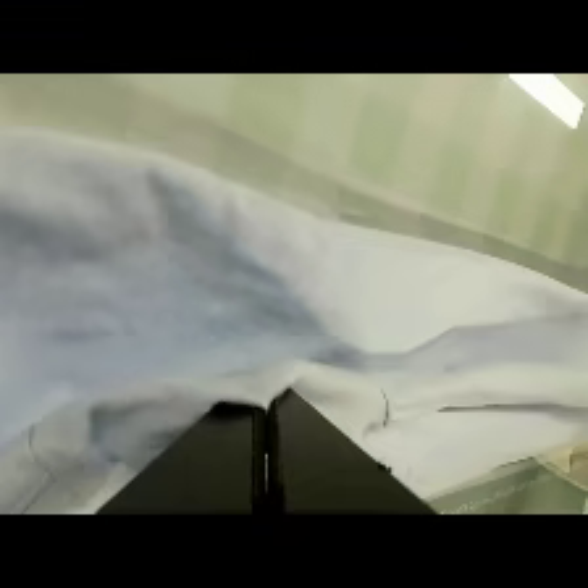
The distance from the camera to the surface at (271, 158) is 25.3 cm.
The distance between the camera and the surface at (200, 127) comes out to 22.9 cm.
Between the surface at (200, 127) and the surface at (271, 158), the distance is 3.6 cm.
